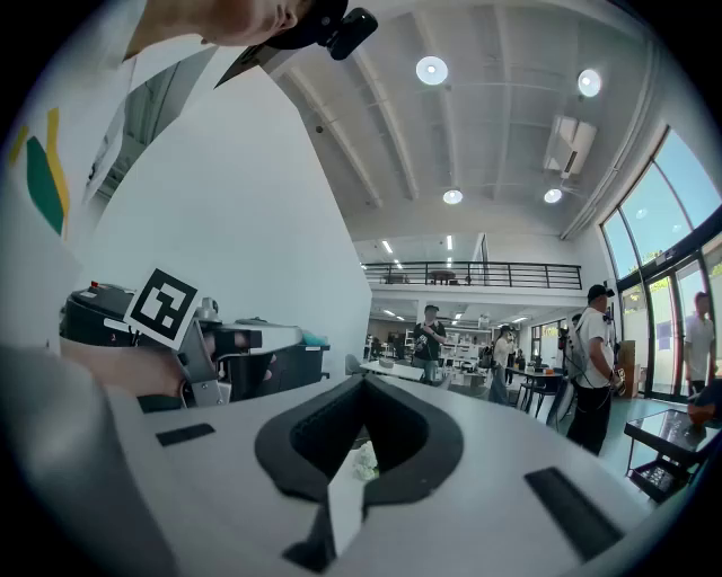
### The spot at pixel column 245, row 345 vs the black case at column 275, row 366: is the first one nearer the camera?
Yes.

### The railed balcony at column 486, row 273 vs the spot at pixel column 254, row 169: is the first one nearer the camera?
No.

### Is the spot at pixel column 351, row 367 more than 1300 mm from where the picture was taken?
Yes.

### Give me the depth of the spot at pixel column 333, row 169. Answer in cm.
477.4

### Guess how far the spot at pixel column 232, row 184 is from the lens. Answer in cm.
97.8

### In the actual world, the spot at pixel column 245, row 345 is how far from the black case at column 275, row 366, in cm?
84.3

